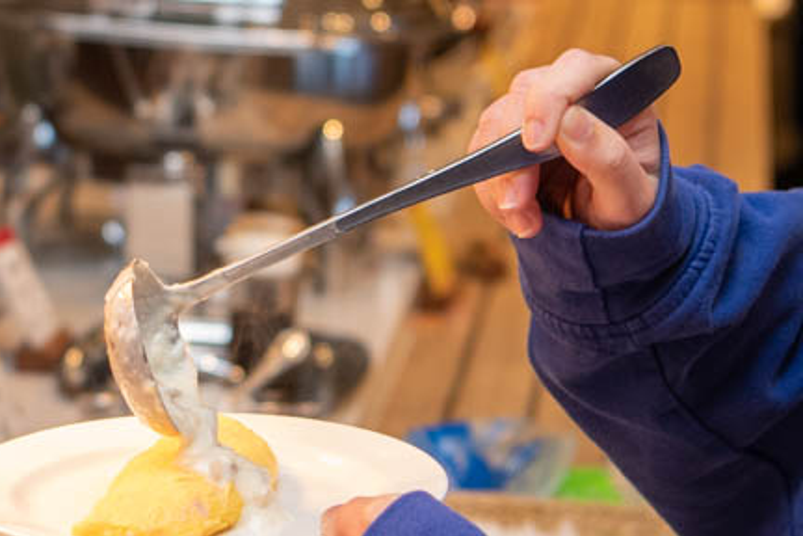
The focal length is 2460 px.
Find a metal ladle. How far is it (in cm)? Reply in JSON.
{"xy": [166, 304], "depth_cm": 112.9}
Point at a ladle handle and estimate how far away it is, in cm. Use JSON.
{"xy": [465, 170], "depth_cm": 106.2}
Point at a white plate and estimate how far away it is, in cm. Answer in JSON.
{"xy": [101, 449], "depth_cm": 118.4}
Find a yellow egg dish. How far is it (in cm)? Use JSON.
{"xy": [173, 494], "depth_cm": 107.2}
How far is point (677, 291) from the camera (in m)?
1.126
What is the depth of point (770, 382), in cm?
118.6
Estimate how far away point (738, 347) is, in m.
1.180
